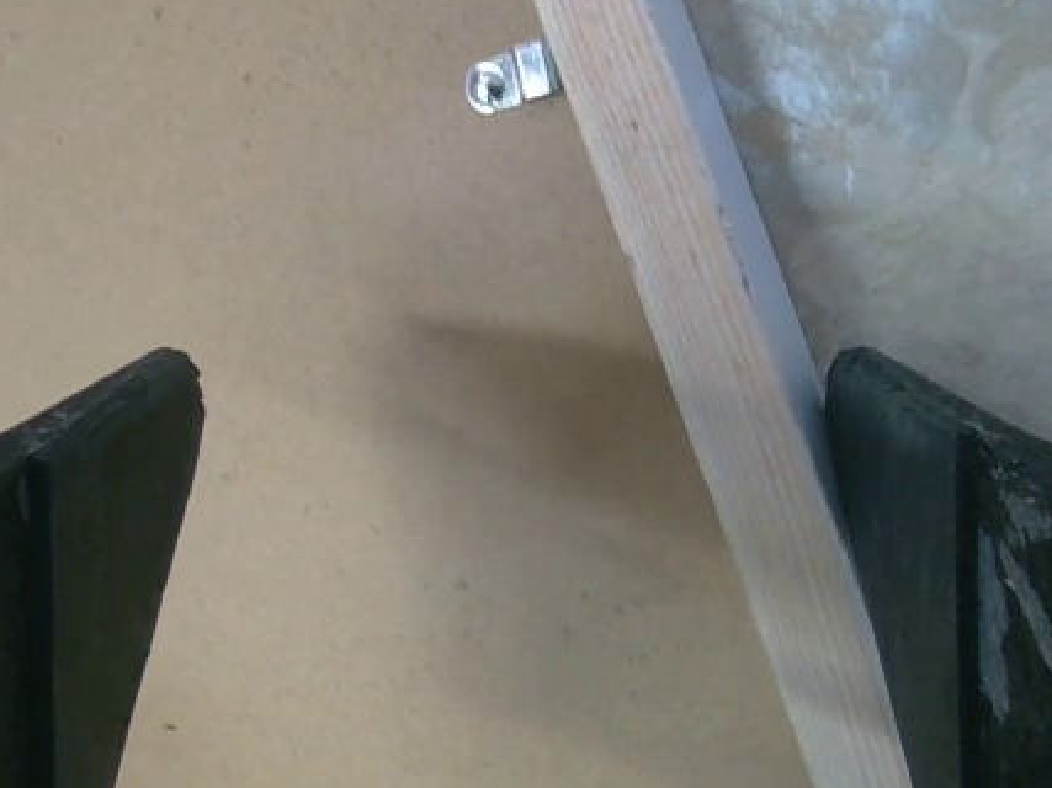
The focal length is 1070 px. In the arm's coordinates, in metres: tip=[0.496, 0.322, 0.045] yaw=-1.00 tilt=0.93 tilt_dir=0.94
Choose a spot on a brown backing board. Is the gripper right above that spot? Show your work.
Brown backing board: pixel (92, 131)
Where the gripper would land: (573, 351)
Error right in the picture ≈ -0.099 m
Error up in the picture ≈ 0.038 m
Picture right, in the arm's axes = (cos(yaw), sin(yaw)) = (cos(-1.00), sin(-1.00)) = (0.540, -0.841)
Picture up, in the arm's axes = (-sin(yaw), cos(yaw)) = (0.841, 0.540)
Move = error right × picture right + error up × picture up = -0.099 × (0.540, -0.841) + 0.038 × (0.841, 0.540) = (-0.022, 0.104) m
Goal = tip + move = (0.496, 0.322) + (-0.022, 0.104) = (0.474, 0.426) m
Distance to move = √((-0.022)² + 0.104²) = 0.106 m
Lined up (within 0.02 m)? 0.106 ≥ 0.02, so no
